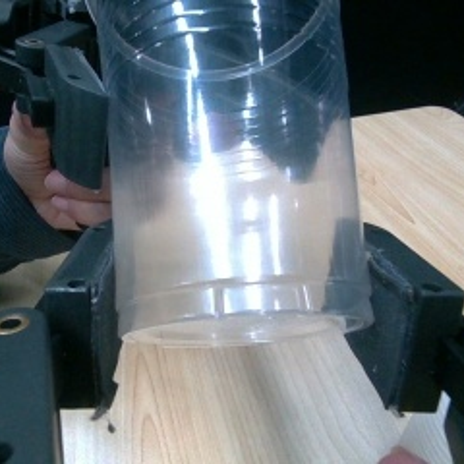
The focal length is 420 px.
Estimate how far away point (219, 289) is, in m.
0.070
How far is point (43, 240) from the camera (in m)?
0.274
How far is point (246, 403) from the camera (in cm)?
27.8
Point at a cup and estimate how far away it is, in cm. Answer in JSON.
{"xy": [240, 271], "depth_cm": 7.1}
